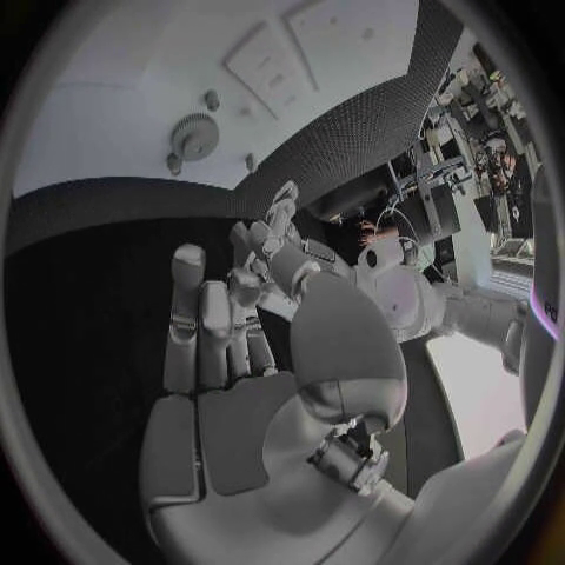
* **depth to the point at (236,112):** 15.1 centimeters
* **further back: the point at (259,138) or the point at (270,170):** the point at (270,170)
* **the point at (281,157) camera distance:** 29.2 centimeters
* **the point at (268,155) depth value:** 27.2 centimeters
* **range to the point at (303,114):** 19.4 centimeters
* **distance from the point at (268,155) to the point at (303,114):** 9.7 centimeters
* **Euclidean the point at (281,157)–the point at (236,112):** 15.8 centimeters
